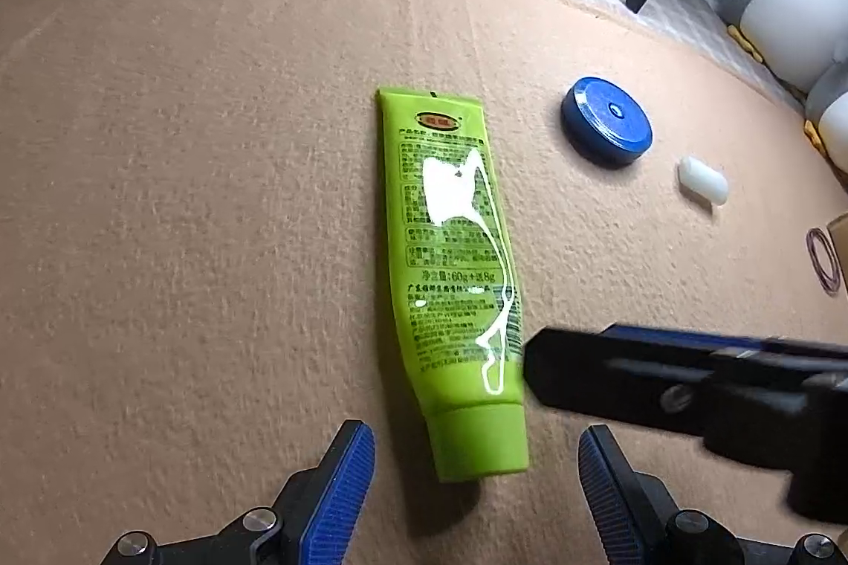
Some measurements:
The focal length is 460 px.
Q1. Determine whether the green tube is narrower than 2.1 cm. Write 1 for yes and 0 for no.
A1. 0

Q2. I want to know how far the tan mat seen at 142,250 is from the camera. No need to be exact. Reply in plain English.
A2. Its depth is about 12 cm.

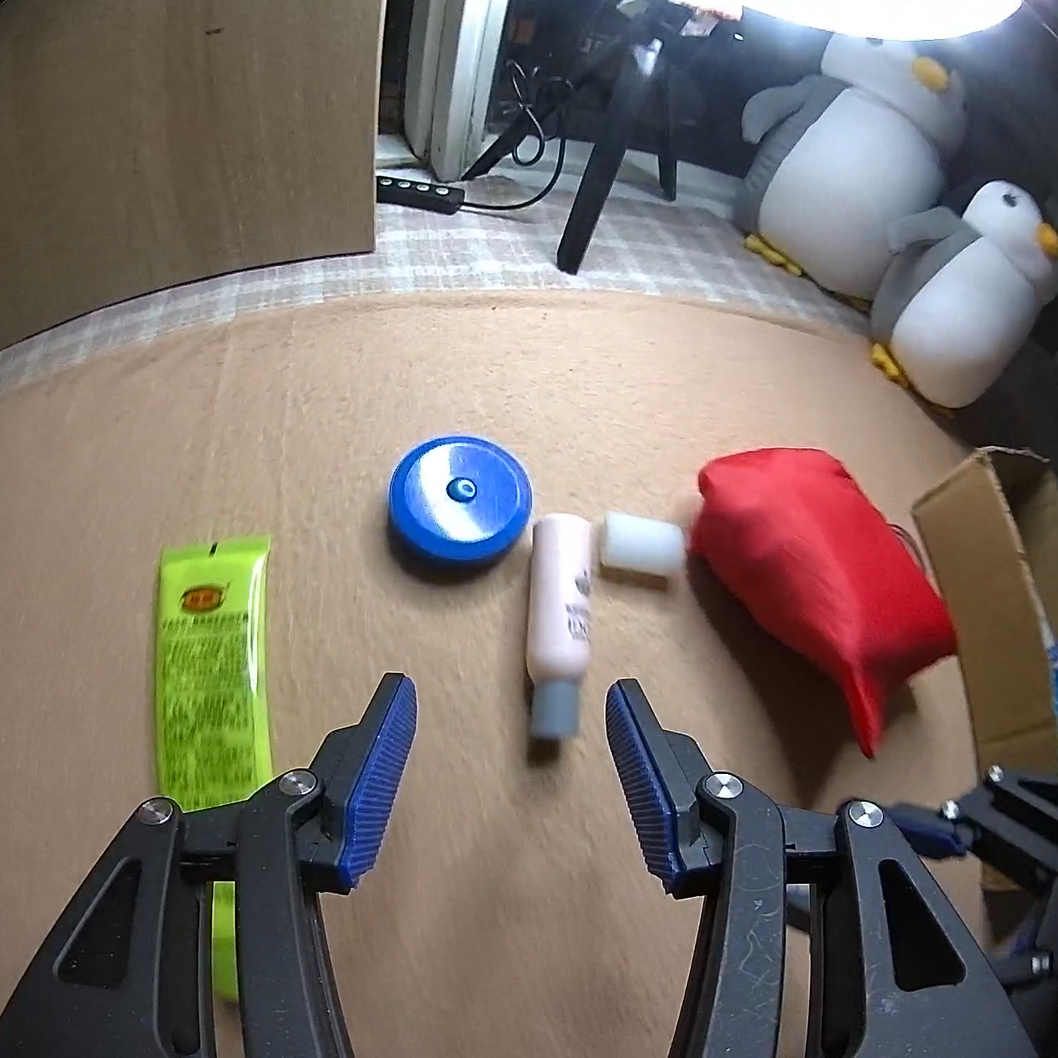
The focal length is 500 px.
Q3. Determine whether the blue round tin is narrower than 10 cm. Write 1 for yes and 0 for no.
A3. 1

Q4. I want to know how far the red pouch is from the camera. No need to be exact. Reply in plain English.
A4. Its depth is about 15 cm.

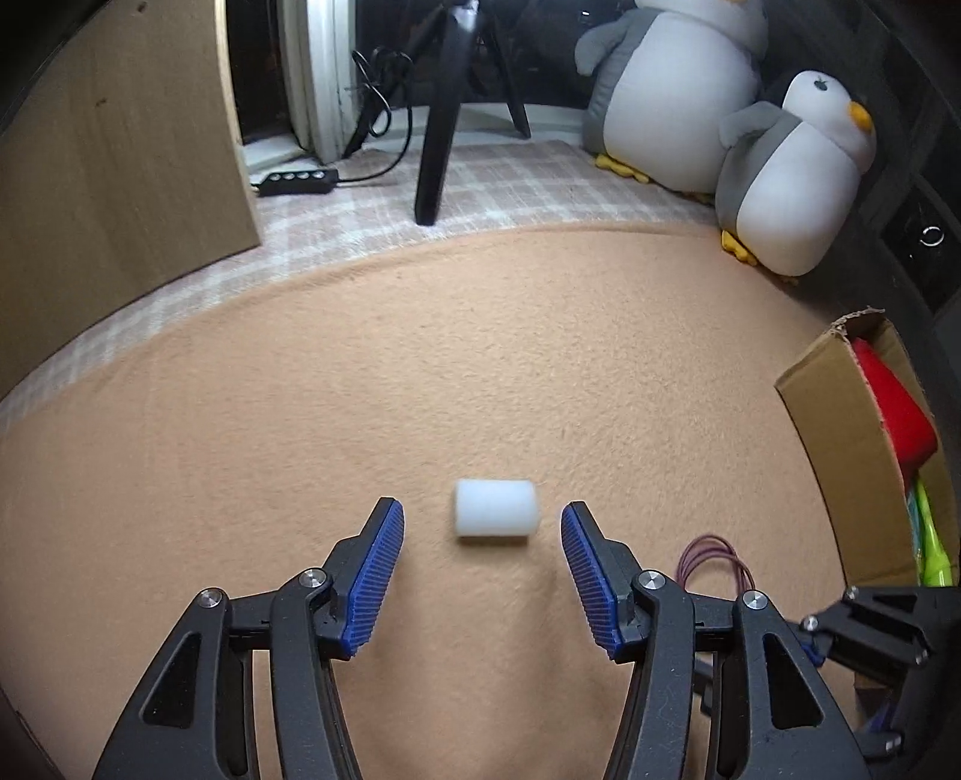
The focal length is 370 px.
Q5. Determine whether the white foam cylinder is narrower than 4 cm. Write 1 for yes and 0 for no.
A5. 1

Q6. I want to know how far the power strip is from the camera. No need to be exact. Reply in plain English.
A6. Its depth is about 22 cm.

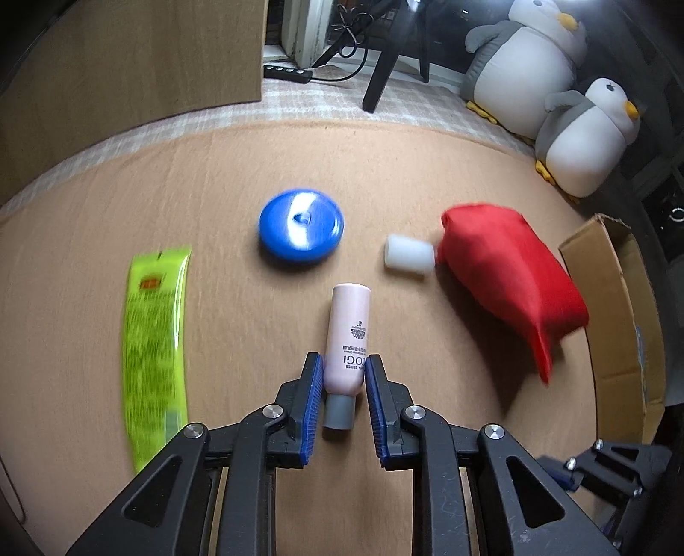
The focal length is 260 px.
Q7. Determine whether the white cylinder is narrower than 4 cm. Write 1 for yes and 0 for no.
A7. 1

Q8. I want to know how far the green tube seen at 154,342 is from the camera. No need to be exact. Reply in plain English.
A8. Its depth is about 11 cm.

